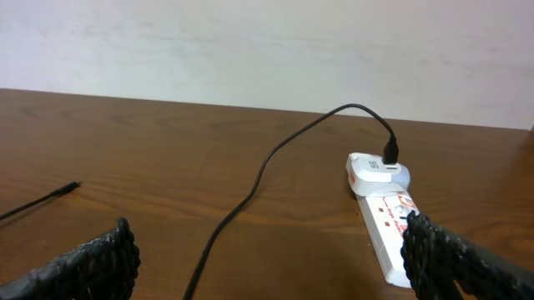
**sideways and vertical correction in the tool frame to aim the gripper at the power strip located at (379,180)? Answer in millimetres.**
The gripper should go 136 mm to the right and 98 mm down.

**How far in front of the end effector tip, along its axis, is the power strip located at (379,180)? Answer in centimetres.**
That'd be 20.8 cm.

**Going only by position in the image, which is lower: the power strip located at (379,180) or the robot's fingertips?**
In the image, the robot's fingertips appear lower than the power strip located at (379,180).

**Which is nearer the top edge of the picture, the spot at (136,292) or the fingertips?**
The fingertips are nearer the top of the picture than the spot at (136,292).

